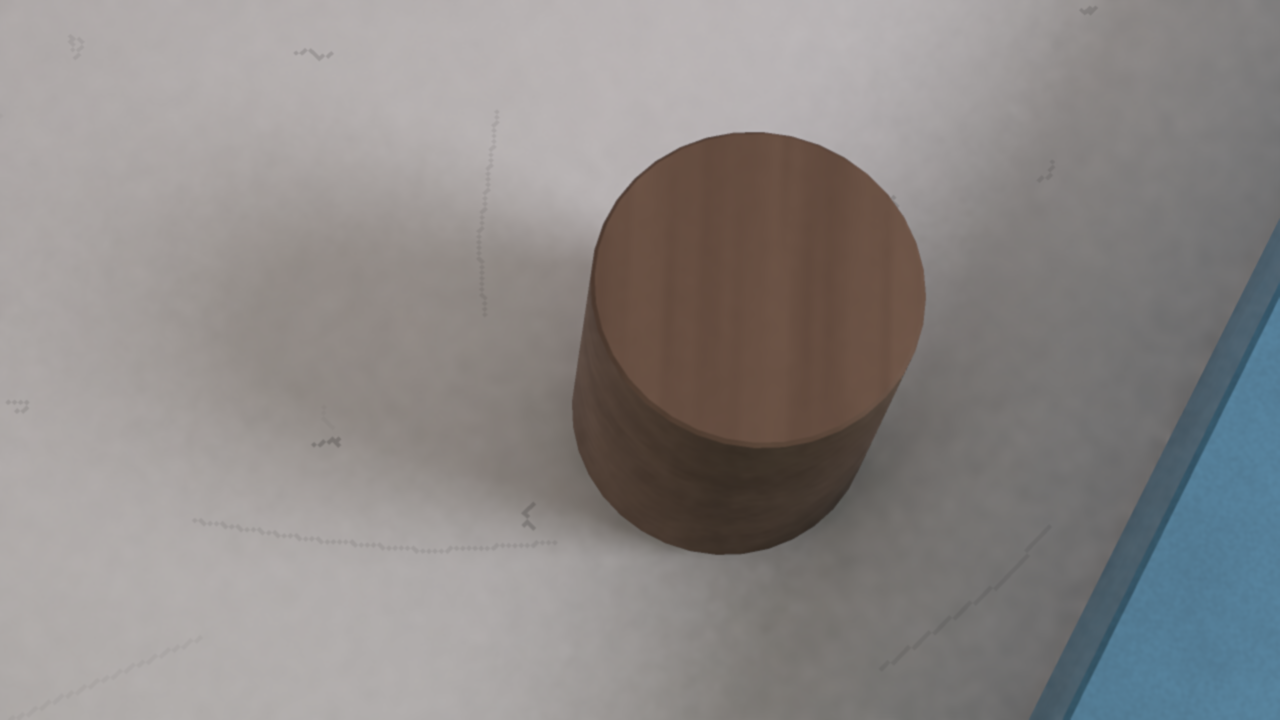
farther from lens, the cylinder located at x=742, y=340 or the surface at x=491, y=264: the surface at x=491, y=264
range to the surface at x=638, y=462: 38.7 centimetres
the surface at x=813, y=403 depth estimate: 36.6 centimetres
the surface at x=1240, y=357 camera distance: 37.8 centimetres
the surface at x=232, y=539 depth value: 40.9 centimetres
